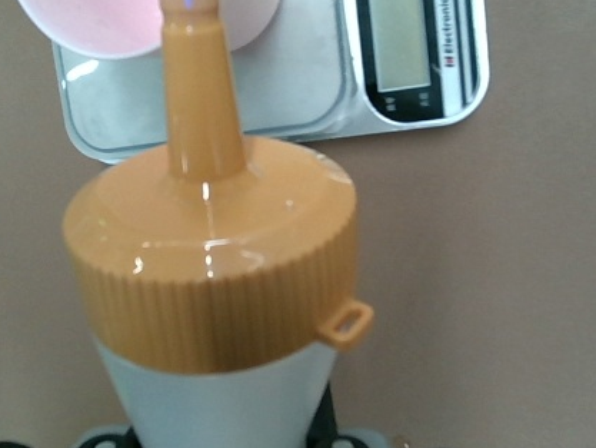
Question: Looking at this photo, what's the depth of the spot at (528, 321)? I need it in cm.
Answer: 26.3 cm

Question: The orange nozzle cap @ (207, 286) closer than the spot at (332, 387)?
Answer: yep

Question: Tell me by how much the spot at (549, 384) is farther from the camera than the spot at (157, 286). I need it in cm.
Answer: 19.3 cm

